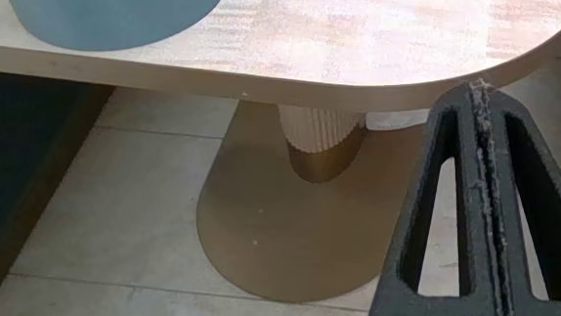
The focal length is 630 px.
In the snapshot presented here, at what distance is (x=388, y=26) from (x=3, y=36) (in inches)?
8.11

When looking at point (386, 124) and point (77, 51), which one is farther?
point (386, 124)

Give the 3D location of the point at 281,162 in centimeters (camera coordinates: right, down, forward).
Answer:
(0.6, 0.8, 123.4)

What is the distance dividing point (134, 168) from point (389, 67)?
3.256 ft

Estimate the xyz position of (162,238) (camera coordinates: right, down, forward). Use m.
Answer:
(-0.195, 0.137, 1.161)

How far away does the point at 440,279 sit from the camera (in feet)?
3.430

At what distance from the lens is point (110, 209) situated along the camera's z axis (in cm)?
121.0

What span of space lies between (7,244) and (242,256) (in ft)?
1.214

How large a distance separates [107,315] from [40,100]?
0.370 m

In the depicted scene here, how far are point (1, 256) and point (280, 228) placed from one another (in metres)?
0.438

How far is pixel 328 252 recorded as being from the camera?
1.096 metres

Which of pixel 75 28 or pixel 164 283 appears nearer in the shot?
pixel 75 28

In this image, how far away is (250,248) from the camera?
3.699 ft

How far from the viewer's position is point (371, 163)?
1194 mm

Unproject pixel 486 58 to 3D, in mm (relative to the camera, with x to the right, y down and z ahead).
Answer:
(109, -53, 323)

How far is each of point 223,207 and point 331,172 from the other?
0.204 meters

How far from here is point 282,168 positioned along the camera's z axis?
4.013 feet

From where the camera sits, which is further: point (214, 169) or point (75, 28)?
point (214, 169)

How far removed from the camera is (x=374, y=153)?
120.9 cm

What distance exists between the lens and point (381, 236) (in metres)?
1.102

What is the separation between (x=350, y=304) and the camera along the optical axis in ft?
3.411
